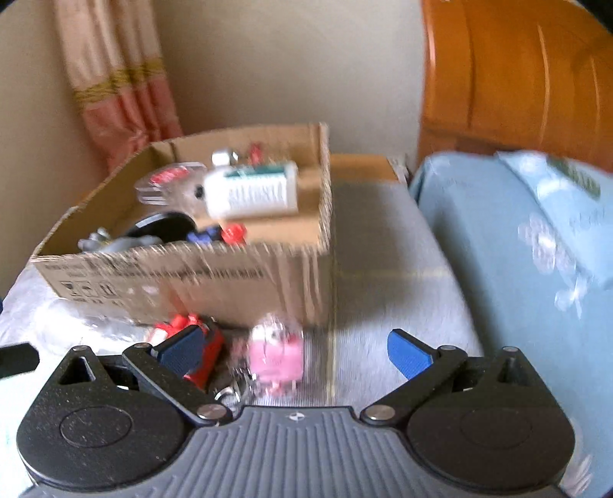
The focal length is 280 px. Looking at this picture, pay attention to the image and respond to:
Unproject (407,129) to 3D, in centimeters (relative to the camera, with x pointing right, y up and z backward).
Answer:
(34.8, 41.7, -77.6)

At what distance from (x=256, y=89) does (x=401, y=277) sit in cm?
78.6

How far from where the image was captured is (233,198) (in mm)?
240

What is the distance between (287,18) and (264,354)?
2.807ft

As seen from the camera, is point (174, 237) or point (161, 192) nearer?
point (174, 237)

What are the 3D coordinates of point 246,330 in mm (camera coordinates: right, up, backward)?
(-35, -47, -196)

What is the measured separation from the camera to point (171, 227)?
22.8 cm

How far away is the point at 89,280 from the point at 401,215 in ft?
0.971

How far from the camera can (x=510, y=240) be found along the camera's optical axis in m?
0.390

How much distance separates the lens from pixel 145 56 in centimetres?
49.5

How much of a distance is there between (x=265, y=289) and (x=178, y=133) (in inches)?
27.99

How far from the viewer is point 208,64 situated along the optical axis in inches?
27.45

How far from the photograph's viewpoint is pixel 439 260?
0.772ft

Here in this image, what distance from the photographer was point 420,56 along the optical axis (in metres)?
0.603

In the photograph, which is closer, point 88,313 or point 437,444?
point 437,444

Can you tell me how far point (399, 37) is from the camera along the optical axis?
57.7cm

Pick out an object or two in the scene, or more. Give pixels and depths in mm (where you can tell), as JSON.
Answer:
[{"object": "red train", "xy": [207, 356]}, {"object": "box", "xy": [192, 276], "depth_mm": 159}, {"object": "pink keychain toy", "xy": [276, 356], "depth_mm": 160}]

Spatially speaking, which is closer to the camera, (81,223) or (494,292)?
(81,223)
